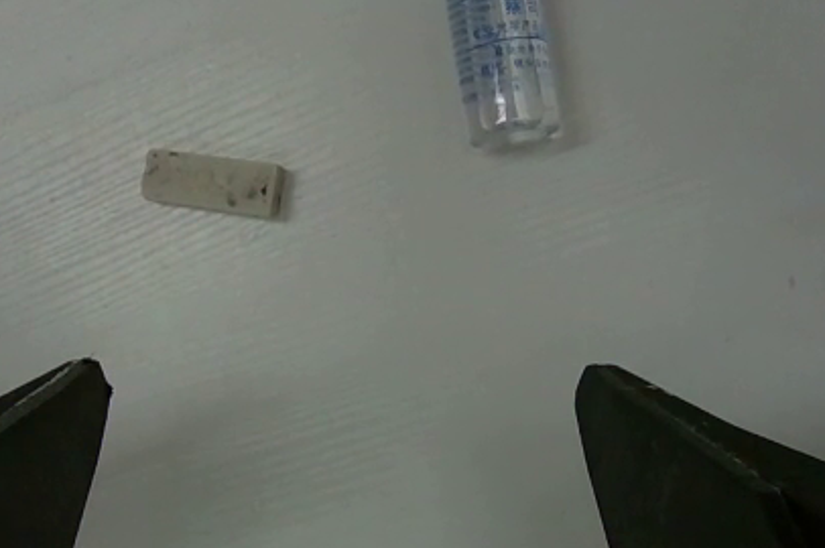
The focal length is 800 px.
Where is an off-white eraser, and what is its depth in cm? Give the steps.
Pixel: (202, 181)
Endpoints: (145, 173), (282, 193)
Span in the image = √((282 − 145)² + (193 − 173)²) = 138 px
Actual span ≈ 5.5 cm
Distance from the camera = focal length × actual span ÷ span in the image = 800 × 5.5 ÷ 138 = 31.9 cm
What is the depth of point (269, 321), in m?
0.308
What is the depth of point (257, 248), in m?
0.310
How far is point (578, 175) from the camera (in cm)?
28.5
